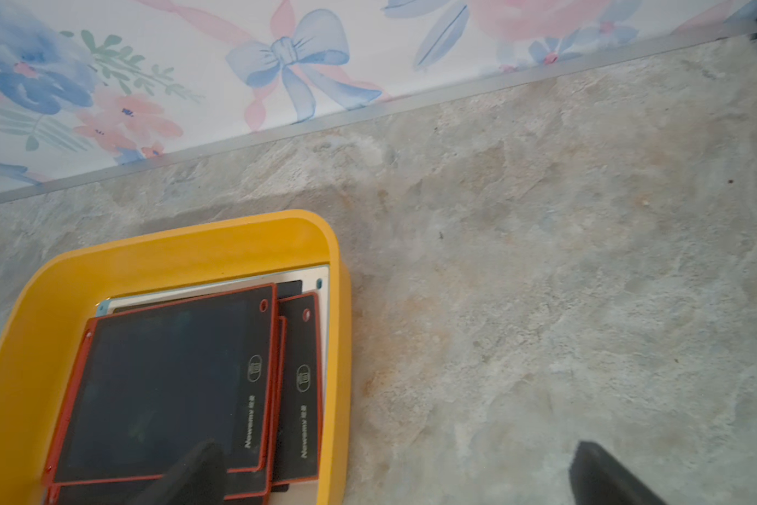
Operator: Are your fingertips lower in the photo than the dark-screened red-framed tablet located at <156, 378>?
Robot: Yes
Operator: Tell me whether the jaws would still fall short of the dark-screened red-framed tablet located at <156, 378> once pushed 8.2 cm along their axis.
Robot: Yes
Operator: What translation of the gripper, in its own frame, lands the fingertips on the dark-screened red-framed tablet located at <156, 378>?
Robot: 23.2 cm left, then 16.4 cm down, then 19.4 cm forward
